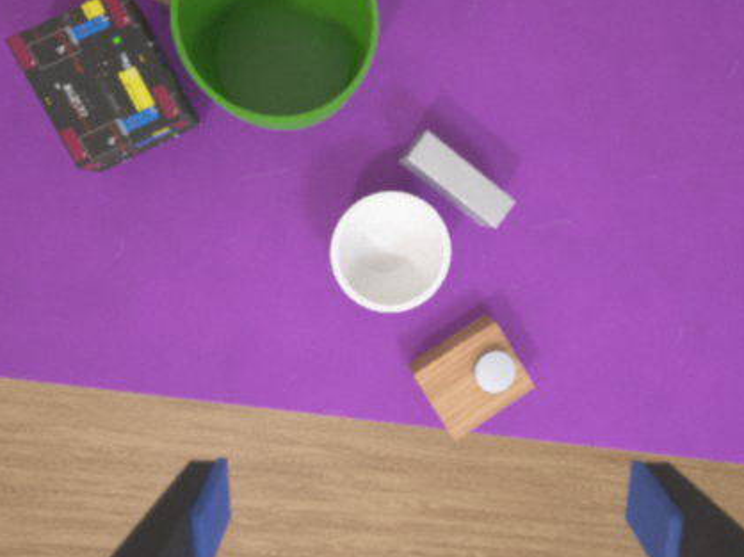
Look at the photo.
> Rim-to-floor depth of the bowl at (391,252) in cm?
3.5
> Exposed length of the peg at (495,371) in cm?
0.7
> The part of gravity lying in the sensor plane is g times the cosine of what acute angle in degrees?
79
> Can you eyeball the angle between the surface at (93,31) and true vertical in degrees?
90
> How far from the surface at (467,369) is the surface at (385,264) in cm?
9.7
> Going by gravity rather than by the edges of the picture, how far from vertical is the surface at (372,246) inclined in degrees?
90
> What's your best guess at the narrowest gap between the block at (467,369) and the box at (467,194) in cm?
6.8
